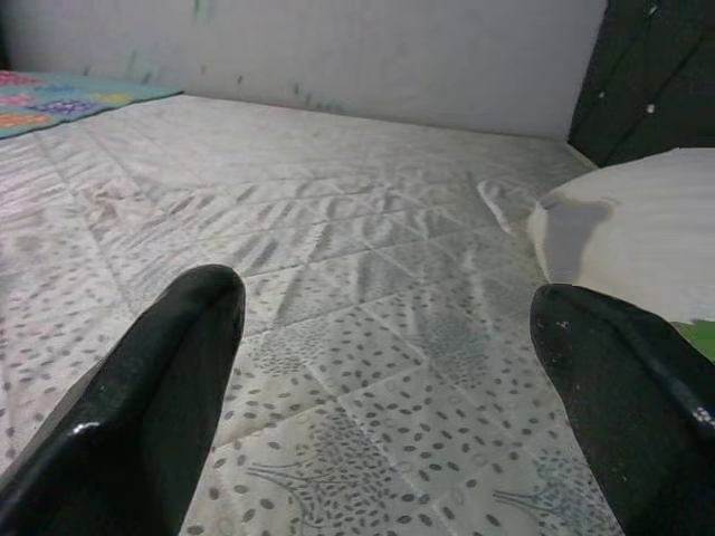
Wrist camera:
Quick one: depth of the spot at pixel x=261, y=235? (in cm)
58.3 cm
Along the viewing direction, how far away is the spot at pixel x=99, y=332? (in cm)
38.3 cm
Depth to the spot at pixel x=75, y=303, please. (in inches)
16.3 in
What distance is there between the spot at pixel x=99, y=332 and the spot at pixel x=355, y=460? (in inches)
9.6 in
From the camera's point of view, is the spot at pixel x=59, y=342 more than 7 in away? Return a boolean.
True
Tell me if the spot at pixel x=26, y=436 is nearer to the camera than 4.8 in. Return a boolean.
False
